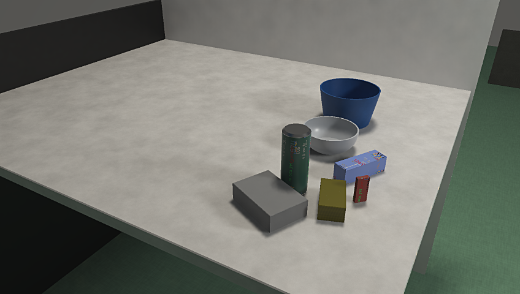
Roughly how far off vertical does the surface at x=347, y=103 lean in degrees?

10

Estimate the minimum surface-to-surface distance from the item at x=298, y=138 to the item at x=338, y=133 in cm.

10.9

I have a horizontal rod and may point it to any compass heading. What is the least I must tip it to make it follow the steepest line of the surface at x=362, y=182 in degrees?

90

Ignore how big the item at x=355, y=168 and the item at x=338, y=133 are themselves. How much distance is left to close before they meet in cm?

4.4

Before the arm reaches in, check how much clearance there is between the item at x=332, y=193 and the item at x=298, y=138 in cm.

2.4

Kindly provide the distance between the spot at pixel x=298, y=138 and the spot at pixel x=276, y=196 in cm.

11.1

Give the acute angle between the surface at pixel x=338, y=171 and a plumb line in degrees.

0

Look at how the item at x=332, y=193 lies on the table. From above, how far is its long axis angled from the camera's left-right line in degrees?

80

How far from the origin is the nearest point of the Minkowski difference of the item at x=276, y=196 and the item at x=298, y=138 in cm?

0.5

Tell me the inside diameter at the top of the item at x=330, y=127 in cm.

12.1

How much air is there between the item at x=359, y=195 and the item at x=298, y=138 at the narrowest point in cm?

8.8

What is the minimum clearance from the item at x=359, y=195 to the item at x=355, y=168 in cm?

5.1

